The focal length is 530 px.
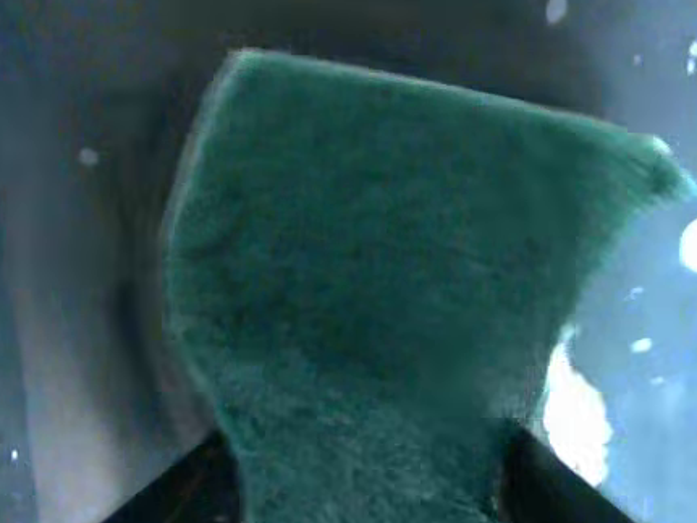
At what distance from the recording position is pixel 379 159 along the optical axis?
77 mm

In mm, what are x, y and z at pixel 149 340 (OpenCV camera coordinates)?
(-35, 14, 95)

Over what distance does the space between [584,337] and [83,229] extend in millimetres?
94

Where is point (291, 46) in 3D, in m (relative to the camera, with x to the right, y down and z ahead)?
(-0.009, -0.035, 0.088)

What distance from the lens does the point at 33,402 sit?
0.317ft

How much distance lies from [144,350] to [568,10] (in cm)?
9.6

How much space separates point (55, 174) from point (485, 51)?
0.07 metres

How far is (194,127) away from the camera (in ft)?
0.29

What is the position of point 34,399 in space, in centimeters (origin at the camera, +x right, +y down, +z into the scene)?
(-5.6, 2.5, 9.6)

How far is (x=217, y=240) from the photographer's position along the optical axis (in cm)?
8.1

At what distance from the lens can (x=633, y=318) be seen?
0.10 meters

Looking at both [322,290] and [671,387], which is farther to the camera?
[671,387]

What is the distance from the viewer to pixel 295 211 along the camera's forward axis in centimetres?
7.9

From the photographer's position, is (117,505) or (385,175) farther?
(117,505)

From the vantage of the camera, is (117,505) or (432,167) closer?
(432,167)

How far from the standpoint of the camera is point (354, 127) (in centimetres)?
7.7

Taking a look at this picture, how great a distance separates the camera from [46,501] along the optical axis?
0.10 metres

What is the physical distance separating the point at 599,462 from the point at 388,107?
0.280ft

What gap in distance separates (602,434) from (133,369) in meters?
0.09

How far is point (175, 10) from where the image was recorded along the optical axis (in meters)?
0.09
